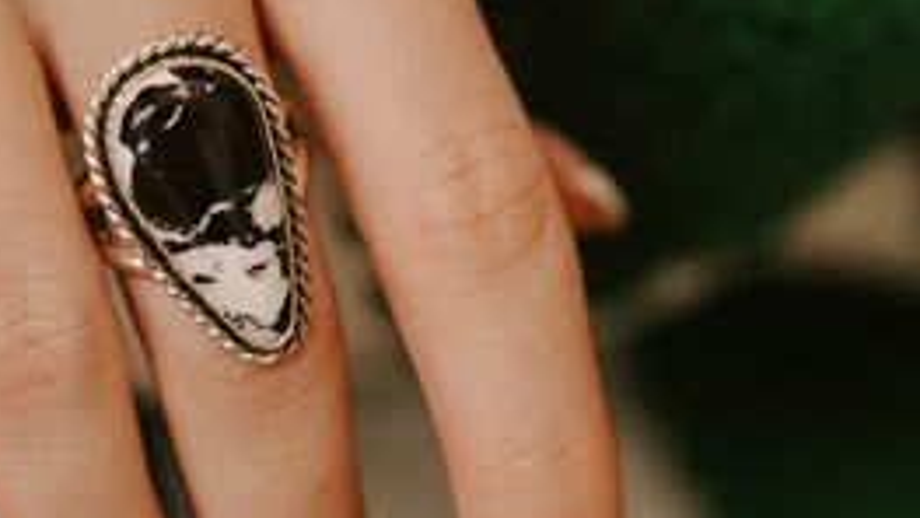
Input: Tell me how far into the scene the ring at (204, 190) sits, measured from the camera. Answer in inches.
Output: 10.3 inches
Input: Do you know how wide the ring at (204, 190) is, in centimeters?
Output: 2.1 centimeters
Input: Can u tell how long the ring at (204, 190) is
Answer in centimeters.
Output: 3.3 centimeters
